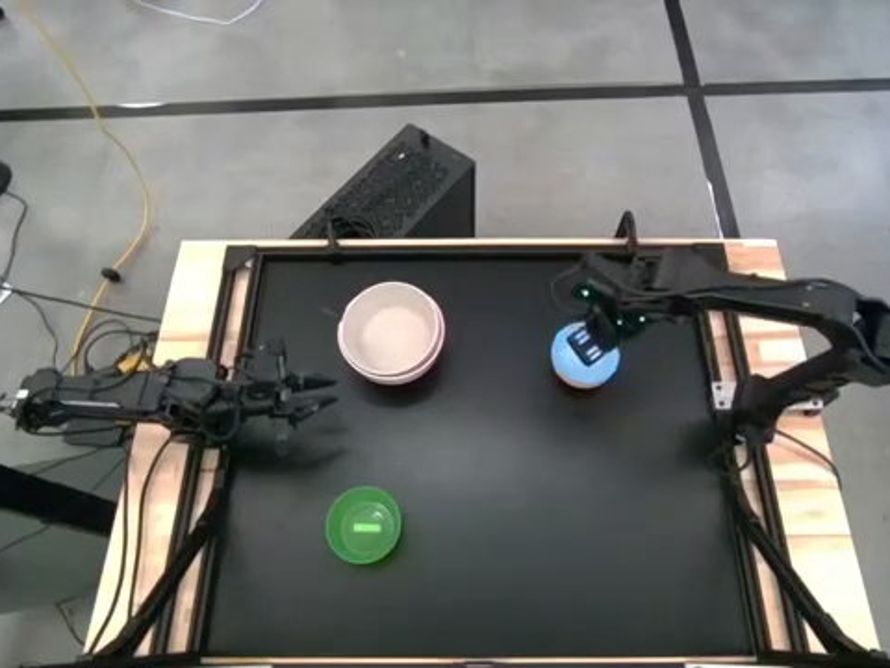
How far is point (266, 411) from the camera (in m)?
0.882
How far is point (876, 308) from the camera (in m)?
0.701
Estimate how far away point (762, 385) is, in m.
0.893
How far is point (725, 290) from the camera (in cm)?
70.8
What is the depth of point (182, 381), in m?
0.789
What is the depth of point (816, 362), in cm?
78.3
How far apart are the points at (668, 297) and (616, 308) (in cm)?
13.5
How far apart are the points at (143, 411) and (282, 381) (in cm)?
19.5
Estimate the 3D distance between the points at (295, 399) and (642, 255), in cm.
54.0
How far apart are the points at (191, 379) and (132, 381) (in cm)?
13.8
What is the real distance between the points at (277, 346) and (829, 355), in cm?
78.4
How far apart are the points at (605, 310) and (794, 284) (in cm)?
26.5
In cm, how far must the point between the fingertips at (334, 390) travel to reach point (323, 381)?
2.3
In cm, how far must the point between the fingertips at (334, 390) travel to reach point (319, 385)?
2.6
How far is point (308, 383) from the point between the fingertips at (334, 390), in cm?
4.2
